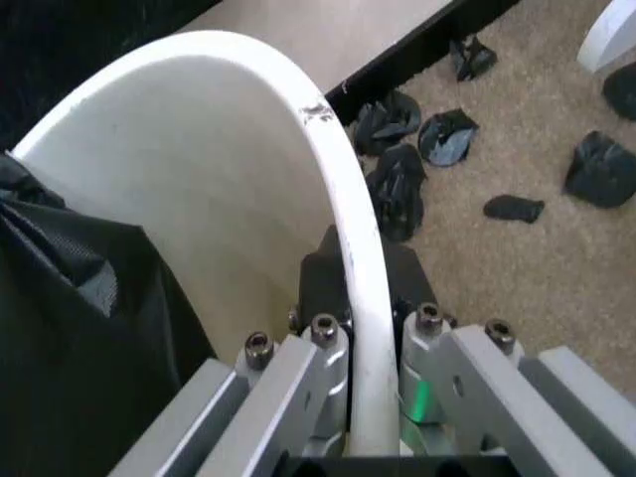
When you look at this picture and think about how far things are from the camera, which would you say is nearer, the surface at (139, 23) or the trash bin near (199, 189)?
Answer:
The trash bin near (199, 189).
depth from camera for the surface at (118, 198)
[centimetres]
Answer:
Roughly 20 centimetres.
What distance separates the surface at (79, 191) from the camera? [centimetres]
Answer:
That's 19 centimetres.
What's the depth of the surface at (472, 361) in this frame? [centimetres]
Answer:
It's roughly 7 centimetres from the lens.
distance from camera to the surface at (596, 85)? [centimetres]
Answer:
Estimated at 35 centimetres.
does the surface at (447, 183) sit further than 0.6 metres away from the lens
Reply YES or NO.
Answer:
NO.
